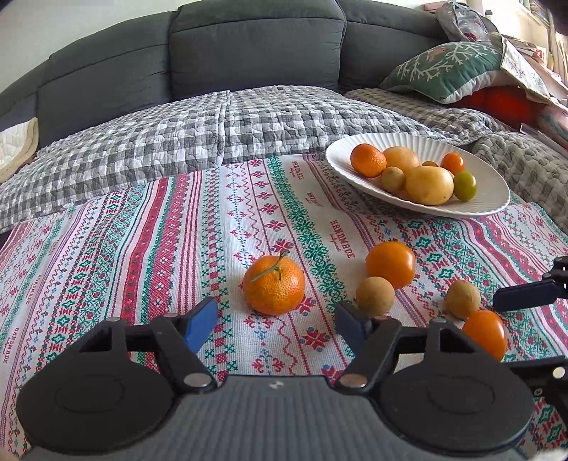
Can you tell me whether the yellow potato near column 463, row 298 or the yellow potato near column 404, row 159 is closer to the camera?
The yellow potato near column 463, row 298 is the nearer one.
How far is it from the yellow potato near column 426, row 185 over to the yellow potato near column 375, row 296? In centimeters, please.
They're about 13.5 centimetres apart.
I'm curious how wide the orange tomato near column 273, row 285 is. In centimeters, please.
Best guess: 3.8 centimetres.
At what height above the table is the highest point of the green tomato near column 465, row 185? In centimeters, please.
Its top is 4.7 centimetres up.
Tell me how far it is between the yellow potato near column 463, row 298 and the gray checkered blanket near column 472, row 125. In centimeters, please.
I'd say 39.7 centimetres.
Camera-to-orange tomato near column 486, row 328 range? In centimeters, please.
Estimated at 10.7 centimetres.
